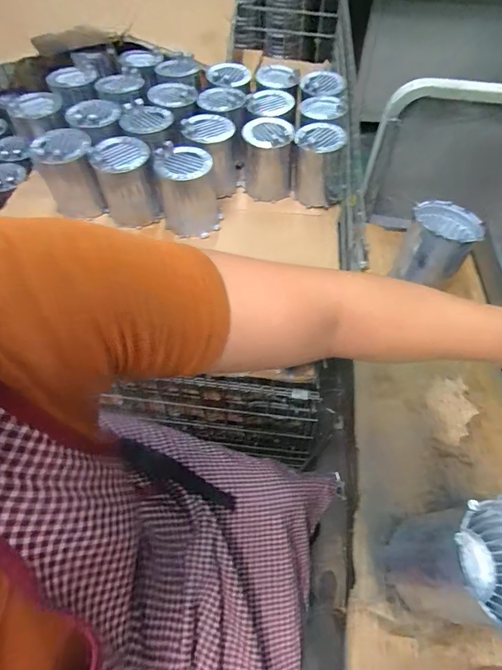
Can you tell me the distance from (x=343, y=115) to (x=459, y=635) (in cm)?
73.8

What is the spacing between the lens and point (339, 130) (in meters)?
0.657

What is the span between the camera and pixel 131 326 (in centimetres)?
22.4

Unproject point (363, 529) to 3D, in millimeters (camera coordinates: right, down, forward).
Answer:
(125, 210, 428)

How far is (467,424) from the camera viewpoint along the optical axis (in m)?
0.484

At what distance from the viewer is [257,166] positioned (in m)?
0.665

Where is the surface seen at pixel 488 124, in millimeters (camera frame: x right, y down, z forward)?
(341, -301, 522)

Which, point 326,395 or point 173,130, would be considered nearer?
point 173,130

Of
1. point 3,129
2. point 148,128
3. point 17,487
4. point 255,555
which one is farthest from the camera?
point 3,129

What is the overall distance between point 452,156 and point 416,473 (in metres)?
0.469

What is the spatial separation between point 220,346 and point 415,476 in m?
0.326

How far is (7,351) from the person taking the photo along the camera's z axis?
19.7cm

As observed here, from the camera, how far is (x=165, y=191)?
2.076 ft

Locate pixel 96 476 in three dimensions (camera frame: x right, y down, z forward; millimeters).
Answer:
(-105, 97, 284)

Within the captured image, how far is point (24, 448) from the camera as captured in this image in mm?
224

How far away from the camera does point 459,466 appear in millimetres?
455

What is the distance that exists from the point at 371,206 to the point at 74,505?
62.3 cm

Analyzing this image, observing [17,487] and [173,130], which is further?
[173,130]

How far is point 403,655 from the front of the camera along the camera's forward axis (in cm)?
36.6

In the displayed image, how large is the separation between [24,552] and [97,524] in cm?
5.0

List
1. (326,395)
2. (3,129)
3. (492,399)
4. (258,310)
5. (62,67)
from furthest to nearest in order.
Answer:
1. (326,395)
2. (3,129)
3. (62,67)
4. (492,399)
5. (258,310)

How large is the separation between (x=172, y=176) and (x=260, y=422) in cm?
67.6

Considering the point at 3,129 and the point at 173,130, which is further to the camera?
the point at 3,129
